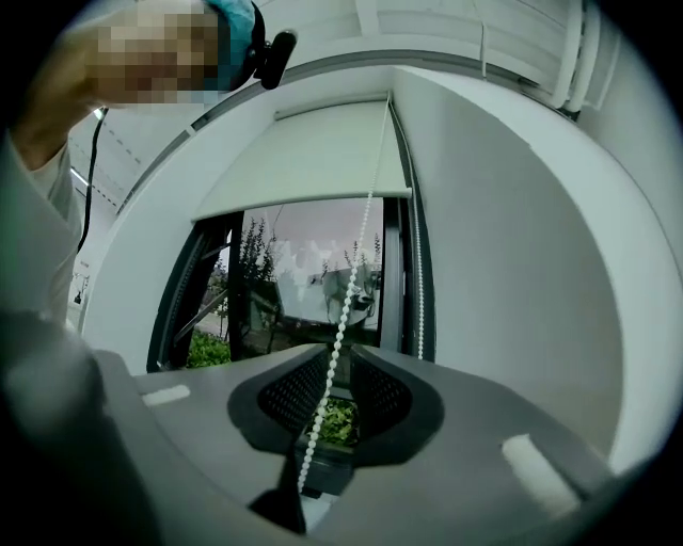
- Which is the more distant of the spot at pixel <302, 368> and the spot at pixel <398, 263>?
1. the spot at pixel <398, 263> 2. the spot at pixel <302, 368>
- 1
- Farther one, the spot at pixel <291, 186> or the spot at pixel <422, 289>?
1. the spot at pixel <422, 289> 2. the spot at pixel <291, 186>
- 2
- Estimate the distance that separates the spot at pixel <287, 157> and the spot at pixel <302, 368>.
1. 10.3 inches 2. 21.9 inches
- 2
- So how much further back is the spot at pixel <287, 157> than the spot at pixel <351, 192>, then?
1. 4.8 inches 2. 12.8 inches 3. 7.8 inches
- 1
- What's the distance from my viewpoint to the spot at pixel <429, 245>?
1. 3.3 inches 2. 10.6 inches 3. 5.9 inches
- 2
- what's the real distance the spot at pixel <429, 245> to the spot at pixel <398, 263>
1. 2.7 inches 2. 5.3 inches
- 1
